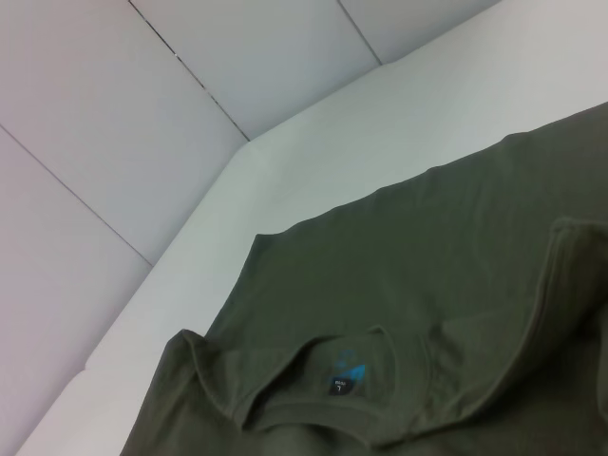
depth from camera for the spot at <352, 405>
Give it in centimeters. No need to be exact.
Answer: 42 cm
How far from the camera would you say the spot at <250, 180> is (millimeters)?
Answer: 1022 mm
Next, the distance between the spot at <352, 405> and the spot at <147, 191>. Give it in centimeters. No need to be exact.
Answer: 74 cm
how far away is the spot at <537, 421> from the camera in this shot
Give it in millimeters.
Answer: 314 mm
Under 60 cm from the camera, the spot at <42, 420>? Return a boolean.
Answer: false
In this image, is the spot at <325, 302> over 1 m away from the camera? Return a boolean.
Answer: false
